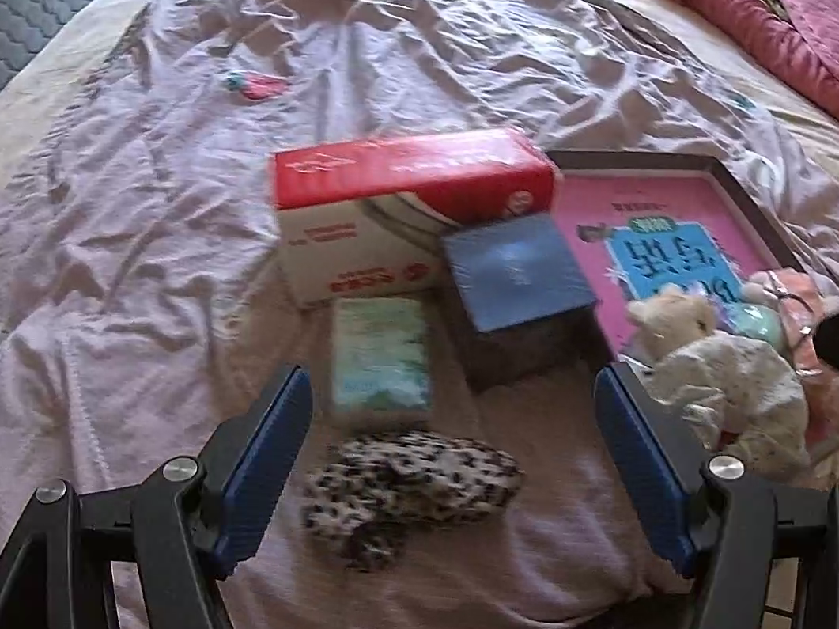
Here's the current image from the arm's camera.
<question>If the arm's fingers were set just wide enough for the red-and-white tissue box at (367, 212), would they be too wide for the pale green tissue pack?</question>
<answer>yes</answer>
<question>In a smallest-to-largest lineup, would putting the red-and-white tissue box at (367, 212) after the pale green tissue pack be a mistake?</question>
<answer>no</answer>
